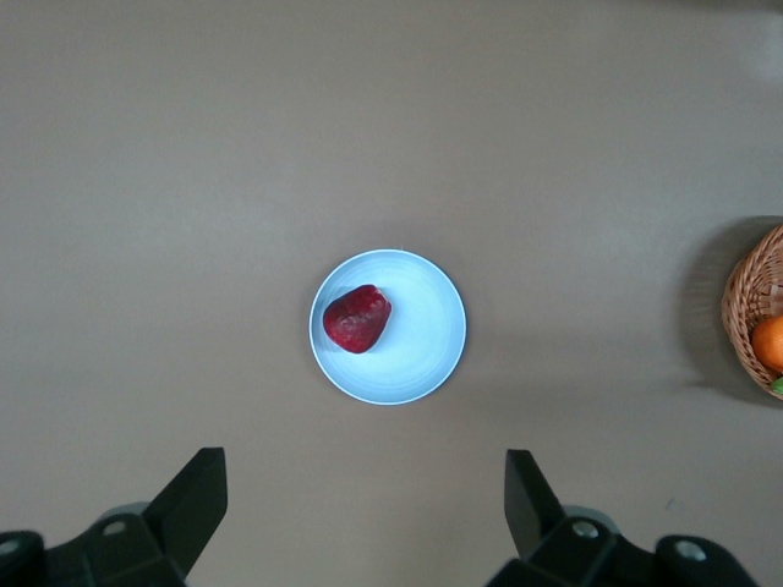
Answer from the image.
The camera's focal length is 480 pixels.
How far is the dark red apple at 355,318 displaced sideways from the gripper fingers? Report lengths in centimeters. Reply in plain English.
The lateral shift required before the jaws line up with the dark red apple at 355,318 is 3.6 centimeters to the left.

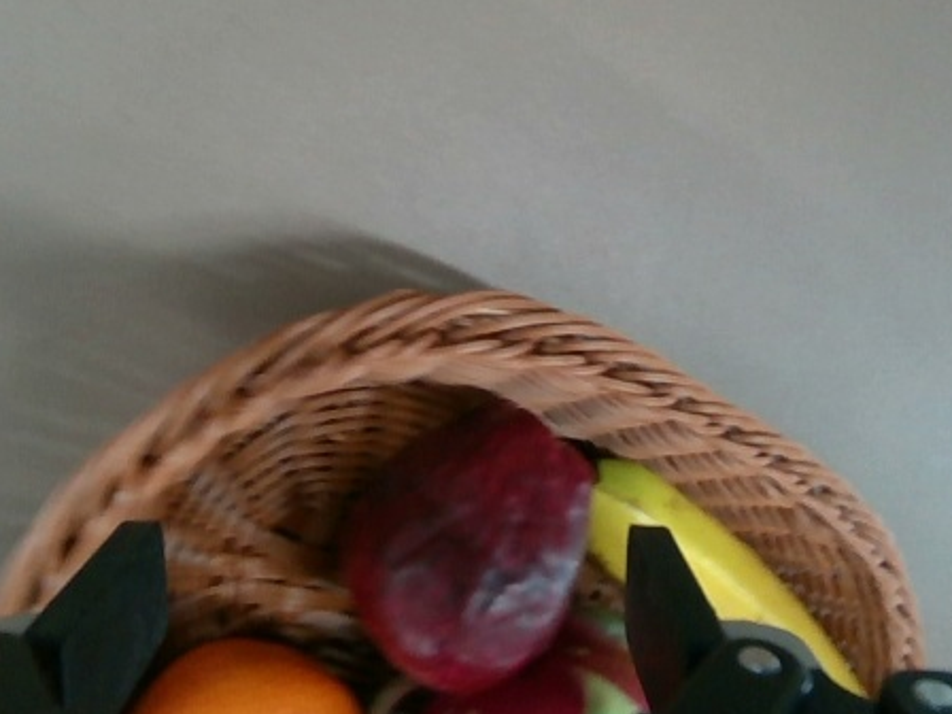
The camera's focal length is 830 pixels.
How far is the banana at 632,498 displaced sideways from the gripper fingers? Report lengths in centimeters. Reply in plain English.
The lateral shift required before the jaws line up with the banana at 632,498 is 7.4 centimeters to the right.

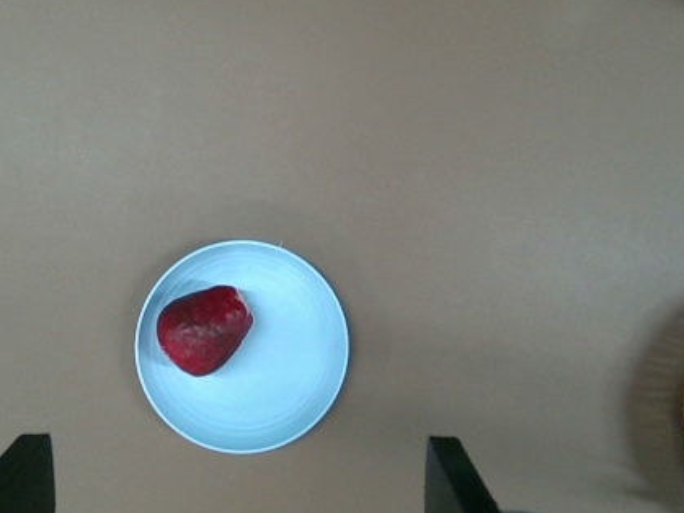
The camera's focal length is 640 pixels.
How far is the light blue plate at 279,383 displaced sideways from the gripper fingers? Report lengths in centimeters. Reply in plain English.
The lateral shift required before the jaws line up with the light blue plate at 279,383 is 1.0 centimeters to the right.

